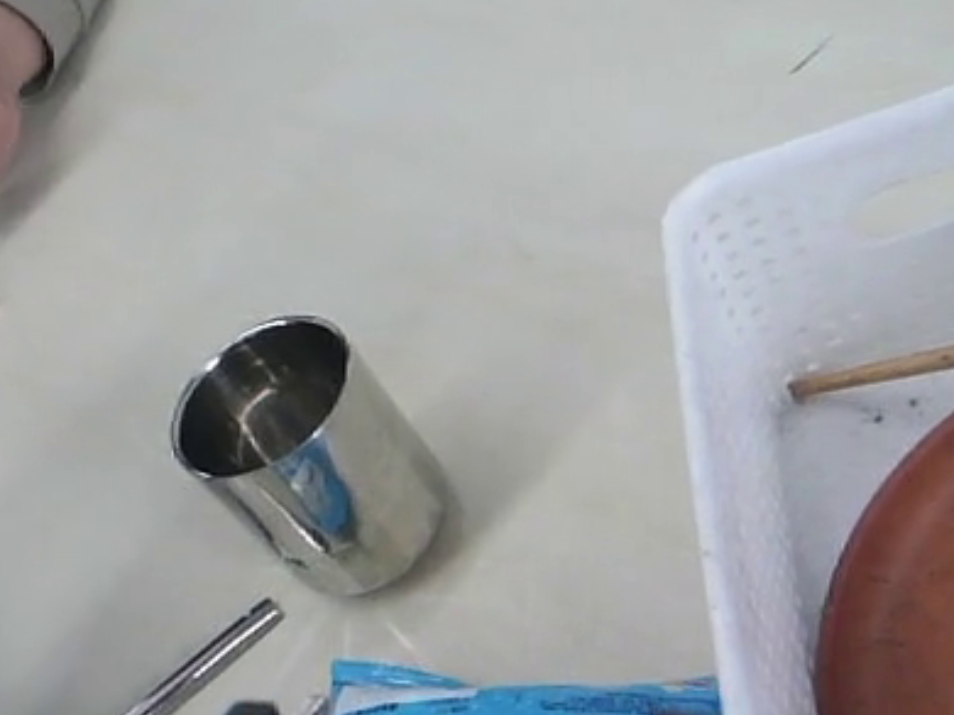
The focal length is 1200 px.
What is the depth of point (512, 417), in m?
0.44
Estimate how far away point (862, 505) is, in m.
0.35
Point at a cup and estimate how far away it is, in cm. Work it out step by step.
Position in the image: (343, 490)
Edges: (220, 356), (420, 557)
Size in pixels = √((420 − 220)² + (557 − 356)²) = 284 px
Actual size ≈ 9.4 cm
Distance = focal length × actual size / size in pixels = 1200 × 9.4 / 284 = 39.7 cm
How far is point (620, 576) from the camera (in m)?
0.38
